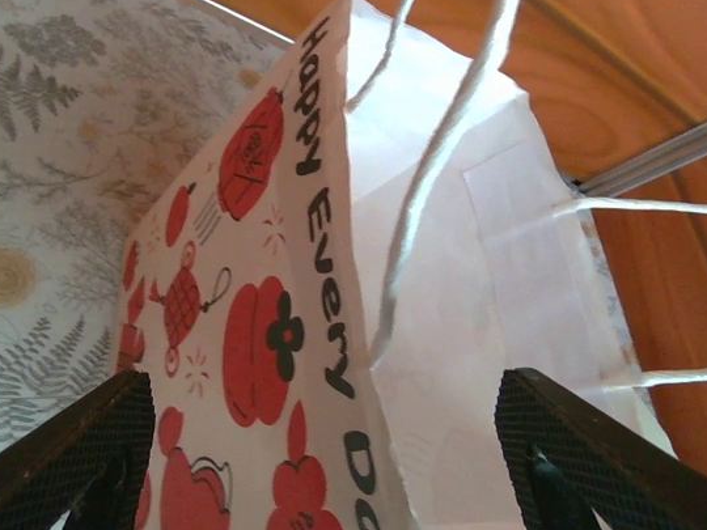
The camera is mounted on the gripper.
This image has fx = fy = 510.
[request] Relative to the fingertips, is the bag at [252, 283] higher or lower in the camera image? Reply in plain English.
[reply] The bag at [252, 283] is higher in the camera image.
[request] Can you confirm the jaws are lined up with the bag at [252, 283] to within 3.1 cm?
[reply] No
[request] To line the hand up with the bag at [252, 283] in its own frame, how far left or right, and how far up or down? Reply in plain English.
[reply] It's 2.7 cm left and 3.5 cm down in the gripper's frame.
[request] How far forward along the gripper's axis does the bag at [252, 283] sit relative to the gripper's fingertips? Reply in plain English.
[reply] 8.9 cm or so.
